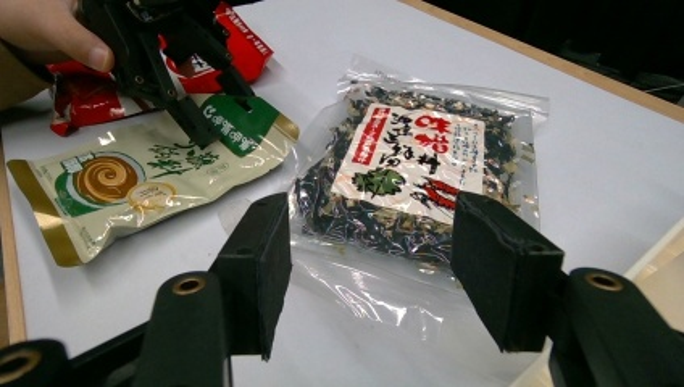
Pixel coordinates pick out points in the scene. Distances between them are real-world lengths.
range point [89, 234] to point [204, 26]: 0.183 meters
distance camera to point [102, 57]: 0.241 meters
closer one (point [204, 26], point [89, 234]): point [89, 234]
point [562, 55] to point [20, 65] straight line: 2.209 meters
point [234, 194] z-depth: 0.258 meters
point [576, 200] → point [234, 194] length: 0.251 meters
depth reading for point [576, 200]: 0.255 meters
